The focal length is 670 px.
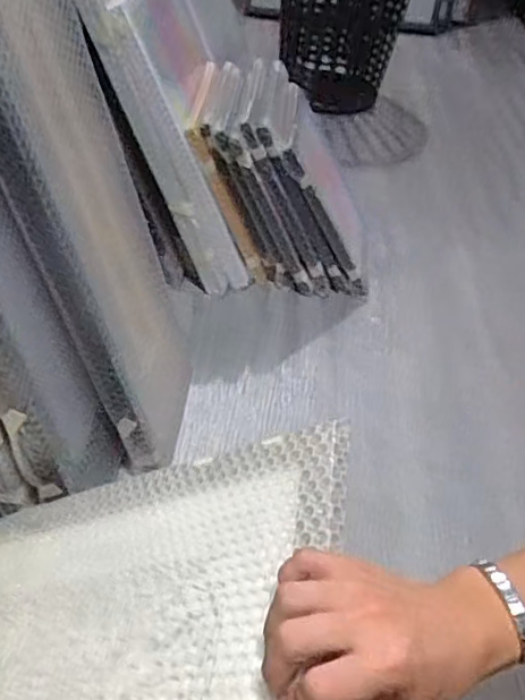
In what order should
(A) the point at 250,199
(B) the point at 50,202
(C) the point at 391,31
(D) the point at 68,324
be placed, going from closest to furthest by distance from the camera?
(B) the point at 50,202 < (D) the point at 68,324 < (A) the point at 250,199 < (C) the point at 391,31

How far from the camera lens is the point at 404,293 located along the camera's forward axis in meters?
1.22

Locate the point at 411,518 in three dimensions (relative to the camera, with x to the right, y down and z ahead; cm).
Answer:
(18.3, 20.9, 87.2)

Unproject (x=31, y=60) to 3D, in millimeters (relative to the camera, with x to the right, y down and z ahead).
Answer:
(-205, -257, 563)

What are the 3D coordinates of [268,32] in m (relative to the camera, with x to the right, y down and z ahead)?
(0.016, -0.987, 2.027)

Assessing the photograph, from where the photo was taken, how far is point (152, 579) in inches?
20.18

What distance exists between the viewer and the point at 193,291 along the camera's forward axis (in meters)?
1.15

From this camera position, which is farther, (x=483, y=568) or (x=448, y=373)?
(x=448, y=373)

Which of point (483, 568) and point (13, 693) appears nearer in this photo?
point (483, 568)

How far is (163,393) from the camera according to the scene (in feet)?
2.88

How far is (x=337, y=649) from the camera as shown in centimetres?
36.1

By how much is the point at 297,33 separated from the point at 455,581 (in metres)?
1.75

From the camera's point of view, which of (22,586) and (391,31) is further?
(391,31)

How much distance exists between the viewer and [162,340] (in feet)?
2.87

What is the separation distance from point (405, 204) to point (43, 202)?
3.358ft

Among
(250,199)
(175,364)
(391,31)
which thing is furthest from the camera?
(391,31)

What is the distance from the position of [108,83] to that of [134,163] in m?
0.12

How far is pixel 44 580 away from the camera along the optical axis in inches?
23.17

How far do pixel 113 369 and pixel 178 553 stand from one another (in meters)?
0.26

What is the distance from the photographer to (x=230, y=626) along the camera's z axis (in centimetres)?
44.2

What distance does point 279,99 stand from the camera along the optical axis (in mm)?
1141

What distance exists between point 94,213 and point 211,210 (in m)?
0.38

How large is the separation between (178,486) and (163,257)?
24.20 inches
